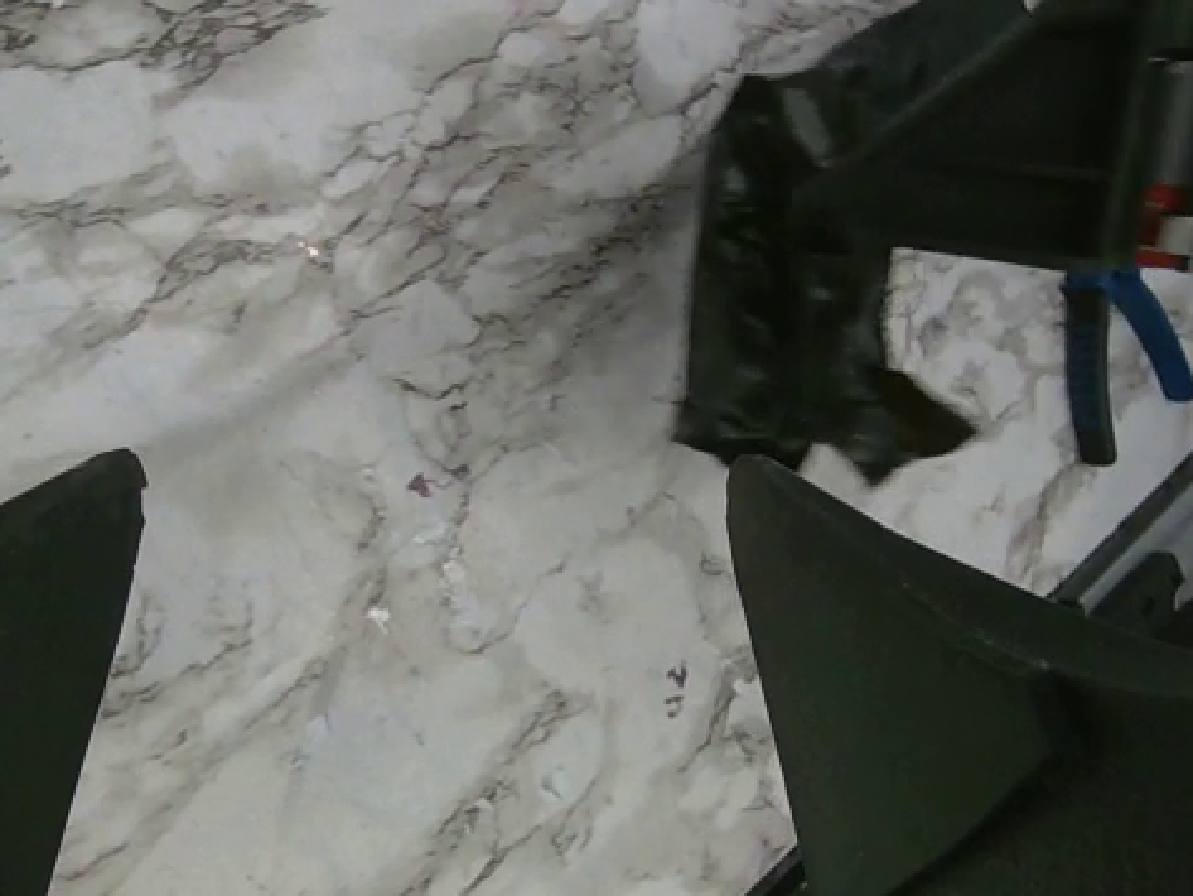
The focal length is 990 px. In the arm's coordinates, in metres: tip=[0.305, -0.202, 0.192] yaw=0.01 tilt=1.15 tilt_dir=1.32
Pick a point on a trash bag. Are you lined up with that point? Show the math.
Trash bag: pixel (790, 372)
Spot straight below the gripper: (157, 516)
Error right in the picture ≈ 0.155 m
Error up in the picture ≈ 0.042 m
Picture right, in the arm's axes = (cos(yaw), sin(yaw)) = (cos(0.01), sin(0.01)) = (1.000, 0.010)
Picture up, in the arm's axes = (-sin(yaw), cos(yaw)) = (-0.010, 1.000)
Move = error right × picture right + error up × picture up = 0.155 × (1.000, 0.010) + 0.042 × (-0.010, 1.000) = (0.155, 0.044) m
New position = tip + move = (0.305, -0.202) + (0.155, 0.044) = (0.460, -0.158) m
Length of the move = √(0.155² + 0.044²) = 0.161 m
Lined up (within 0.02 m)? 0.161 ≥ 0.02, so no
